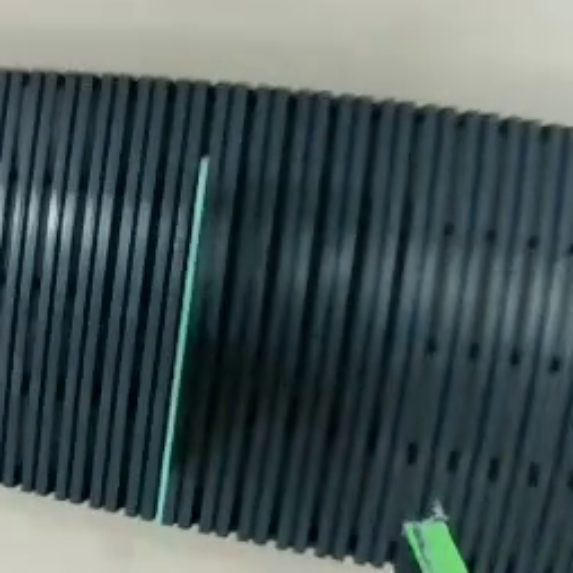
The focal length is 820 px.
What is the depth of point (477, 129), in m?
0.28
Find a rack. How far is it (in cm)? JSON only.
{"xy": [468, 377], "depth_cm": 29.0}
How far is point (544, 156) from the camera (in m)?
0.28
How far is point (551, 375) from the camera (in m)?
0.28
